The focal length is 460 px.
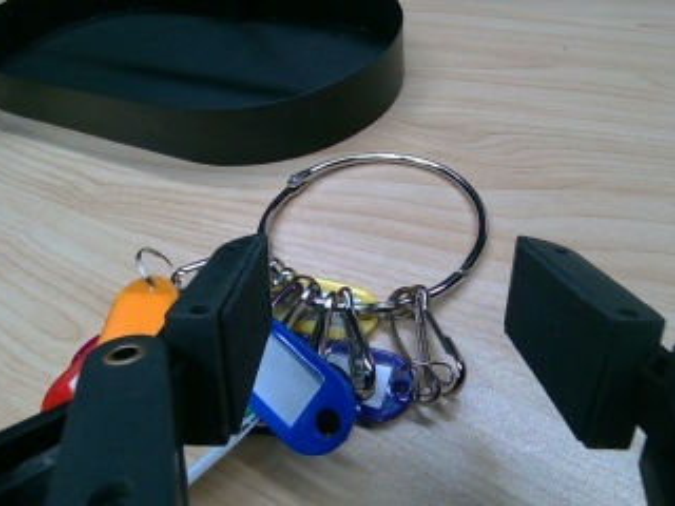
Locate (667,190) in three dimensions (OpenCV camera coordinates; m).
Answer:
(0.129, -0.024, 0.174)

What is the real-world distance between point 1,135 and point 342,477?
0.267 m

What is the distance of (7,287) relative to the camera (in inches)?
7.16

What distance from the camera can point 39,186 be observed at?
225mm

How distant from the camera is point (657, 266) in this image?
5.99 inches

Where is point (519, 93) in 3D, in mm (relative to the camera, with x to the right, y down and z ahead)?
(93, -81, 230)

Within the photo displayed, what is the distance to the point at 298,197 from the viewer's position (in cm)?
19.7

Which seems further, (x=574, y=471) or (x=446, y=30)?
(x=446, y=30)

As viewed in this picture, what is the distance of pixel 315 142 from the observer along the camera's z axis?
21.3cm

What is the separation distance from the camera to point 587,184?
181 mm

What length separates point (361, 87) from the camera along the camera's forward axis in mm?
208

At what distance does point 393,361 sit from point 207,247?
90 millimetres

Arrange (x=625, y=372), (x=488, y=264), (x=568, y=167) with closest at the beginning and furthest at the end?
(x=625, y=372) < (x=488, y=264) < (x=568, y=167)

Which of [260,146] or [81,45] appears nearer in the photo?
[260,146]

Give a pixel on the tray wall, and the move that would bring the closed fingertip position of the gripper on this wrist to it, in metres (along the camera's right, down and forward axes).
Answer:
[224, 131], offset (-0.061, -0.060, 0.090)

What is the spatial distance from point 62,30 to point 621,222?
0.400m

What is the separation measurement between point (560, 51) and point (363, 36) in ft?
0.379

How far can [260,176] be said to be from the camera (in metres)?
0.209

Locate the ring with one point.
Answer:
(469, 201)
